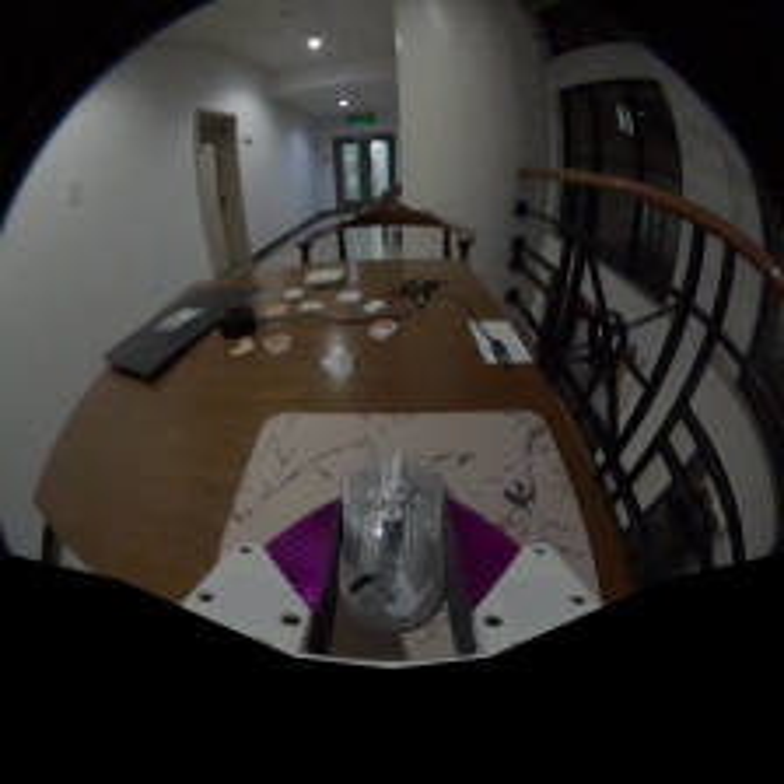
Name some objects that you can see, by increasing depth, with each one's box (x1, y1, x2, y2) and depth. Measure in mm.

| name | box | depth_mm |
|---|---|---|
| small white sticker | [322, 350, 354, 378] | 349 |
| black cable | [438, 290, 511, 368] | 352 |
| white paper sheet | [469, 322, 532, 364] | 353 |
| small white sticker | [266, 336, 290, 354] | 385 |
| small white sticker | [231, 336, 256, 357] | 390 |
| small black box | [220, 304, 259, 340] | 400 |
| small white sticker | [371, 318, 396, 340] | 409 |
| black laptop | [105, 287, 262, 378] | 436 |
| small white sticker | [154, 308, 206, 332] | 467 |
| white box | [304, 270, 346, 287] | 537 |
| wooden chair | [298, 200, 476, 266] | 1192 |

